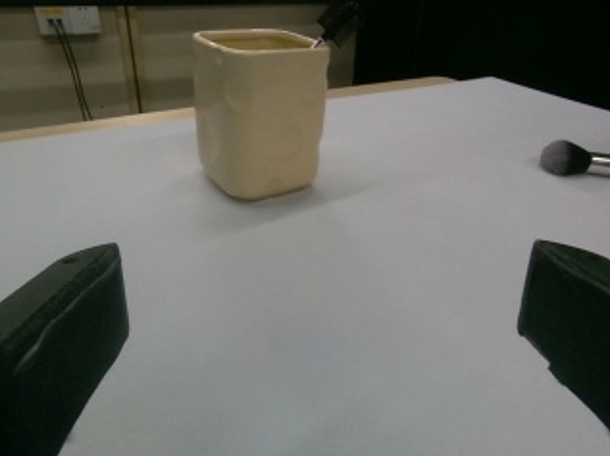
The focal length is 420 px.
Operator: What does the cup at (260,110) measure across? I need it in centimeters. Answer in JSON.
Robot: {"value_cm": 9.4}
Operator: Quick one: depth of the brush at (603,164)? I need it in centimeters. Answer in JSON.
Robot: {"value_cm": 38.1}
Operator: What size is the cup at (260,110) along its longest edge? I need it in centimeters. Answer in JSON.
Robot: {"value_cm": 13.6}
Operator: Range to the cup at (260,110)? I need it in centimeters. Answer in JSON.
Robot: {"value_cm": 27.6}
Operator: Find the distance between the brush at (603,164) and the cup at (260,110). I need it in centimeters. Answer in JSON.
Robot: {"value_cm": 32.8}
